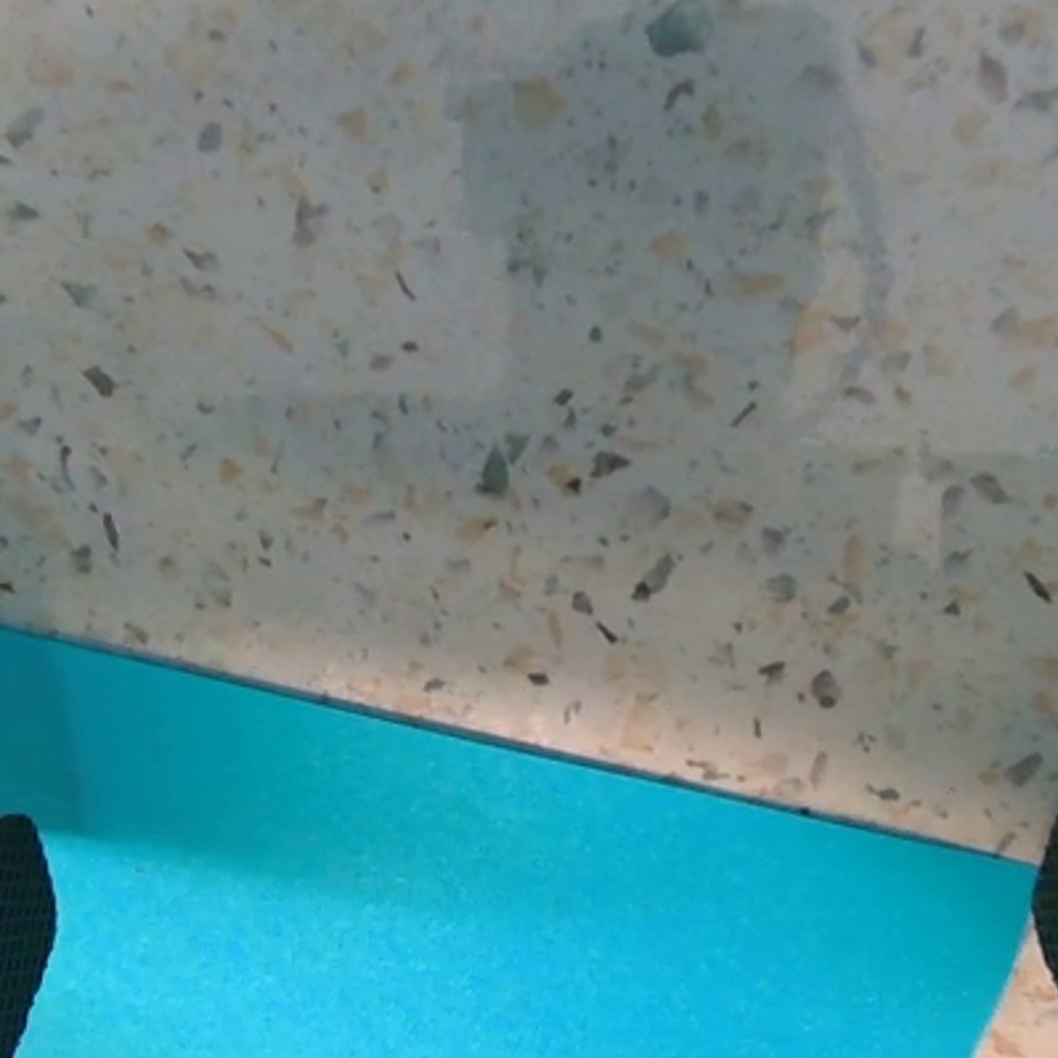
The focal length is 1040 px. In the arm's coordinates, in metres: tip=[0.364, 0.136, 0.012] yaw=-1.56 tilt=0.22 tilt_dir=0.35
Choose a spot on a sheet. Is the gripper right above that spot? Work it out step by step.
Sheet: pixel (473, 924)
Where the gripper would land: (547, 840)
Error right in the image ≈ -0.007 m
Error up in the image ≈ -0.010 m
Image right, in the arm's axes = (cos(yaw), sin(yaw)) = (cos(-1.56), sin(-1.56)) = (0.011, -1.000)
Image up, in the arm's axes = (-sin(yaw), cos(yaw)) = (1.000, 0.011)
Move = error right · image right + error up · image up = -0.007 · (0.011, -1.000) + (-0.010) · (1.000, 0.011) = (-0.010, 0.007) m
Goal = tip + move = (0.364, 0.136) + (-0.010, 0.007) = (0.354, 0.143) m
Distance to move = √((-0.010)² + 0.007²) = 0.012 m
Lined up (within 0.02 m)? 0.012 < 0.02, so yes
